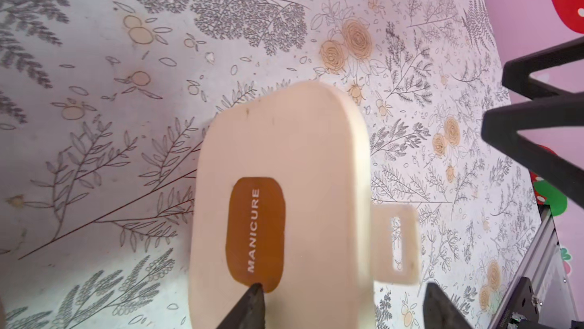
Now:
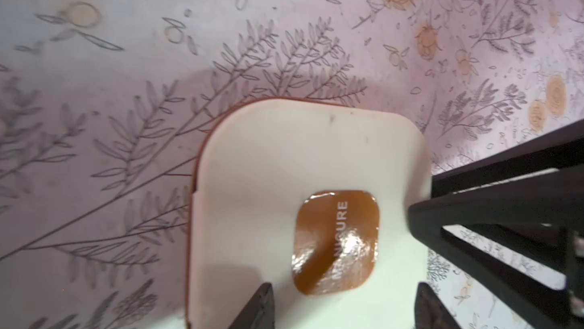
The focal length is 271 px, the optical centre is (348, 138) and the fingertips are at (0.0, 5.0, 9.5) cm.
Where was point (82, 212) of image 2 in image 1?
[131, 199]
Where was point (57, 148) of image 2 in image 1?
[119, 157]
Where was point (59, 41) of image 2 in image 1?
[126, 93]
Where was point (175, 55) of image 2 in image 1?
[193, 101]
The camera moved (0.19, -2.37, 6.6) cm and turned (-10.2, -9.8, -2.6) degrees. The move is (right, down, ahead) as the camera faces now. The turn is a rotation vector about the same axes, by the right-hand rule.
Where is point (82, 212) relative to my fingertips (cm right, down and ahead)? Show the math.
Match in image 1: (131, 199)
Lens distortion: small
With the camera's turn undone = (131, 199) rotated by (10.2, 9.8, 2.6) degrees = (201, 138)
Parallax in x = 201 - 82 = 119 px
Pixels from centre = 201 - 348 = -147 px
Depth = (focal length * move right - pixels from centre * move ahead) / parallax = (271 * 0.19 - (-147) * 6.6) / 119 = (51.49 - (-970.2)) / 119 = 1021.69 / 119 = 8.6 cm
Right of the camera = (x - centre x) * depth / focal length = (82 - 348) * 8.6 / 271 = -8.4 cm
Down from the camera = (y - centre y) * depth / focal length = (212 - 138) * 8.6 / 271 = 2.3 cm
Offset = (right, down, depth) - fingertips = (-8.4, 2.3, 8.6) - (0.0, 5.0, 9.5) = (-8.4, -2.7, -0.9) cm
Between the fingers? no
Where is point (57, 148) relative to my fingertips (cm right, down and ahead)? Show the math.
Match in image 1: (119, 157)
Lens distortion: small
With the camera's turn undone = (119, 157) rotated by (10.2, 9.8, 2.6) degrees = (188, 101)
Parallax in x = 188 - 57 = 131 px
Pixels from centre = 188 - 348 = -160 px
Depth = (focal length * move right - pixels from centre * move ahead) / parallax = (271 * 0.19 - (-160) * 6.6) / 131 = (51.49 - (-1056)) / 131 = 1107.49 / 131 = 8.5 cm
Right of the camera = (x - centre x) * depth / focal length = (57 - 348) * 8.5 / 271 = -9.1 cm
Down from the camera = (y - centre y) * depth / focal length = (148 - 138) * 8.5 / 271 = 0.3 cm
Offset = (right, down, depth) - fingertips = (-9.1, 0.3, 8.5) - (0.0, 5.0, 9.5) = (-9.1, -4.7, -1.0) cm
Between the fingers? no
